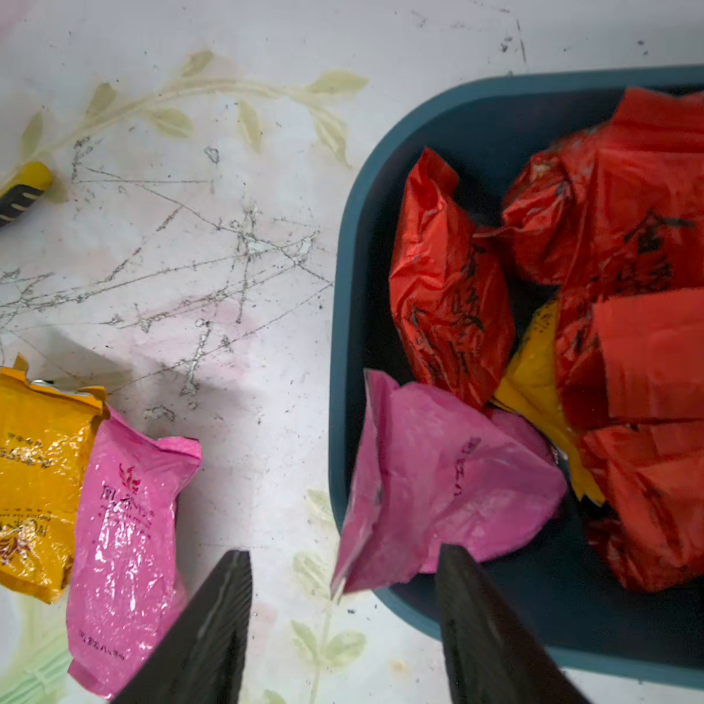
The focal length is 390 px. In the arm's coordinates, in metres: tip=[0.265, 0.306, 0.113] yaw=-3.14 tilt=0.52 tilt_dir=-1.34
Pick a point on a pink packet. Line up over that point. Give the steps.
Pink packet: at (129, 592)
Where the gripper would land: (346, 555)
Offset right in the image ≈ -0.102 m
Offset up in the image ≈ -0.049 m
Image right, in the arm's axes = (cos(yaw), sin(yaw)) = (cos(-3.14), sin(-3.14)) = (-1.000, -0.002)
Image up, in the arm's axes = (-sin(yaw), cos(yaw)) = (0.002, -1.000)
Move = offset right × image right + offset up × image up = -0.102 × (-1.000, -0.002) + (-0.049) × (0.002, -1.000) = (0.102, 0.049) m
New position = tip + move = (0.265, 0.306) + (0.102, 0.049) = (0.367, 0.355) m
Length of the move = √(0.102² + 0.049²) = 0.113 m
Already lined up (within 0.02 m)? 0.113 ≥ 0.02, so no
